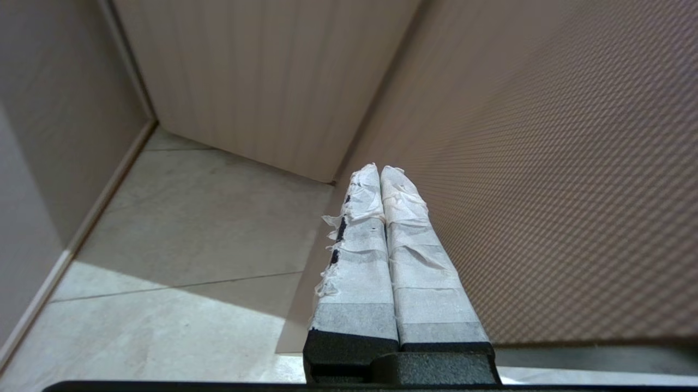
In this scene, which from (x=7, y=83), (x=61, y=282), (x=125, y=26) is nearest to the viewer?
(x=7, y=83)

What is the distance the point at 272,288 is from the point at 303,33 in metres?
0.543

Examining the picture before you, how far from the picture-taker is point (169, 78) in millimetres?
644

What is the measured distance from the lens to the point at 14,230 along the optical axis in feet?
1.800

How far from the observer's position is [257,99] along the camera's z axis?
2.125 ft

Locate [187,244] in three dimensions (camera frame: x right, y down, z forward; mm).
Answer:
(-361, 96, 784)

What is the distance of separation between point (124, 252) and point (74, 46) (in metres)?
0.408

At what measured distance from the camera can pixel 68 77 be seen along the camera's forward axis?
1.796ft

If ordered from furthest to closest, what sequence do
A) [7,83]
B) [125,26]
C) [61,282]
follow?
1. [61,282]
2. [125,26]
3. [7,83]

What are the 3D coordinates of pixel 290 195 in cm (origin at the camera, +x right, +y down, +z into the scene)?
(-15.0, -1.7, 90.1)

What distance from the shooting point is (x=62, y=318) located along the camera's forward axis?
669mm

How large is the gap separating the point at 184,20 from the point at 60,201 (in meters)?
0.403

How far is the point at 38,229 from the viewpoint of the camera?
0.600 metres

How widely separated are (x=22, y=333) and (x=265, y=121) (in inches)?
23.14

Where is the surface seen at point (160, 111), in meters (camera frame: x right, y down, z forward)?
(-0.408, -0.194, 0.754)

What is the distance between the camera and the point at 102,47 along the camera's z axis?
1.967 ft

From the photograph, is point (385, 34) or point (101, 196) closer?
point (385, 34)

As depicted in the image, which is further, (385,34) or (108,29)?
(108,29)

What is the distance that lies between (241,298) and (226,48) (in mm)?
507

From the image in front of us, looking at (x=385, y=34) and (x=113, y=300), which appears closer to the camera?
(x=385, y=34)

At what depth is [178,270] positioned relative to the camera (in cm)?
75.9

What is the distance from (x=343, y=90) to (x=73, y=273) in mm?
649

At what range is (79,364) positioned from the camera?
0.648 metres
